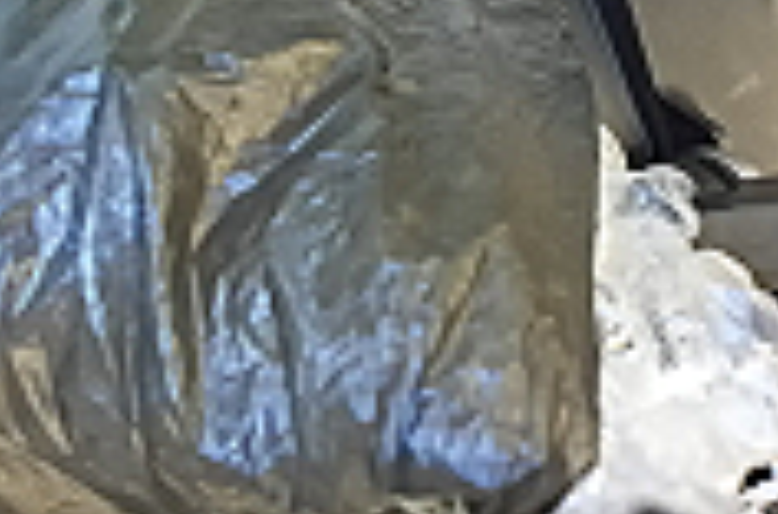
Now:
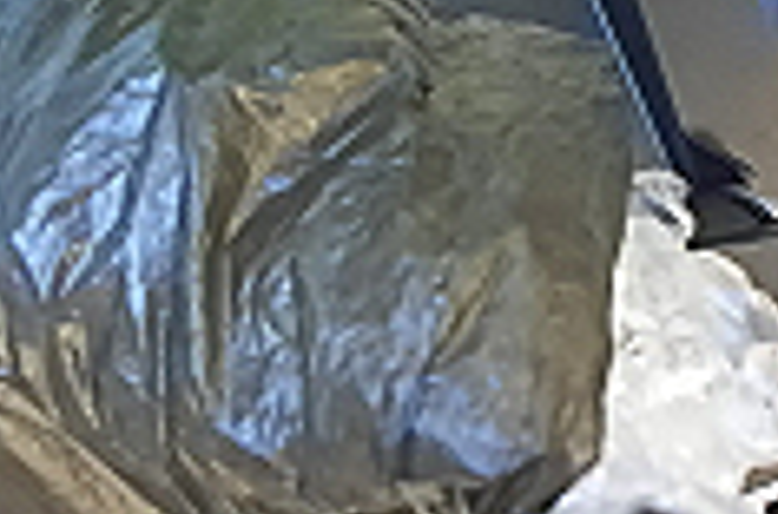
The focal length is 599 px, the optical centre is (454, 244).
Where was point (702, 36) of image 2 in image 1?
out of view
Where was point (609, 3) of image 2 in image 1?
out of view
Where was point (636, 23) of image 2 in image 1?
out of view
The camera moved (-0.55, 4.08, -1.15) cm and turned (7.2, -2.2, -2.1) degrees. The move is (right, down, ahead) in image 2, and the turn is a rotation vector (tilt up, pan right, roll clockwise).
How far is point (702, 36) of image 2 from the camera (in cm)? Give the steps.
Same point in image 1: out of view, so can't triangulate
Depth by eye ≈ 52.3 cm
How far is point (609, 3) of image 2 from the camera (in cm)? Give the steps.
Same point in image 1: out of view, so can't triangulate
Depth by eye ≈ 53.4 cm
